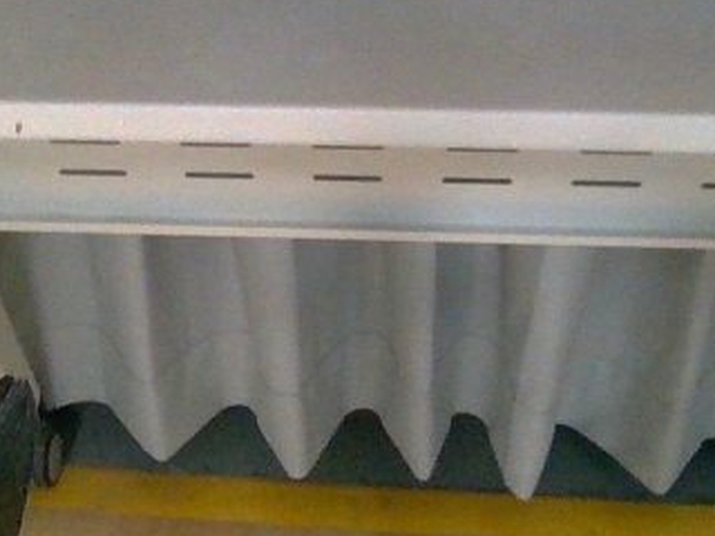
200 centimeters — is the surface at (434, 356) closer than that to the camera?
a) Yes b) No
a

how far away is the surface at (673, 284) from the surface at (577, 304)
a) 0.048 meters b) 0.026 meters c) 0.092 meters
c

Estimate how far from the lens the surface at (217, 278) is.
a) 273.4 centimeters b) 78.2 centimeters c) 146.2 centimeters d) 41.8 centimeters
b

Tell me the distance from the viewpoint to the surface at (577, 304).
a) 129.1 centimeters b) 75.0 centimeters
b

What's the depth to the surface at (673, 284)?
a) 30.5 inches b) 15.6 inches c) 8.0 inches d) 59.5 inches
a

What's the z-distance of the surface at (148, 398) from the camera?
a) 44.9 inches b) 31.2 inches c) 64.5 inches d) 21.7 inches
b

